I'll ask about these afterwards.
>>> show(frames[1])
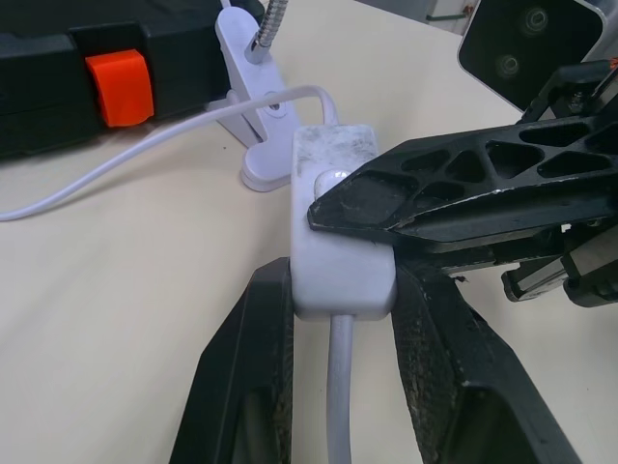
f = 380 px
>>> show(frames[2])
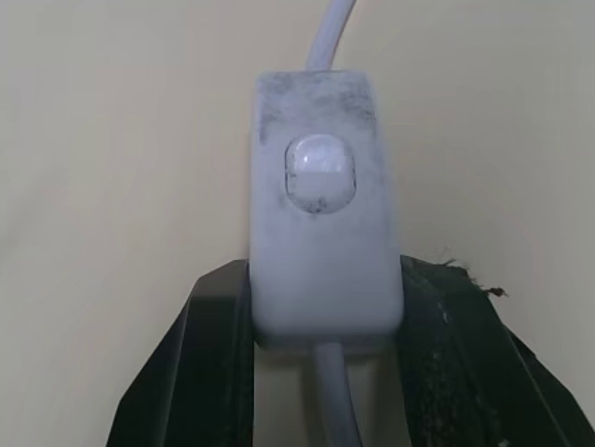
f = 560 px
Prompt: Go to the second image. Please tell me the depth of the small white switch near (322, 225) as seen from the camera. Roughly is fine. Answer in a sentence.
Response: The estimated depth of the small white switch near (322, 225) from the camera is 9 cm.

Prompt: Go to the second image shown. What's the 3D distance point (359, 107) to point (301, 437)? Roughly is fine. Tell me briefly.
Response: Point (359, 107) and point (301, 437) sit about 6 cm from each other.

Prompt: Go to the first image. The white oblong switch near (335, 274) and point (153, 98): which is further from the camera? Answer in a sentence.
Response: Of the white oblong switch near (335, 274) and point (153, 98), the one with the larger depth is point (153, 98).

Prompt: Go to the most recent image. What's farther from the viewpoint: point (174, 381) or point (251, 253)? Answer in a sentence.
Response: Comparing how far point (174, 381) and point (251, 253) are from the camera, the farther is point (251, 253).

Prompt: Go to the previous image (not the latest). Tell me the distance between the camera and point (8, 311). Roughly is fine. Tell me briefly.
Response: Measured from the camera, point (8, 311) is 16 cm away.

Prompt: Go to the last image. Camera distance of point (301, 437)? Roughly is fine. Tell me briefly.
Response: Looking through the camera, point (301, 437) is about 9 cm away.

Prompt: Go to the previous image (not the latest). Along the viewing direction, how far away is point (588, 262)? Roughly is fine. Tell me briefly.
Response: The scene depth at point (588, 262) is 10 cm.

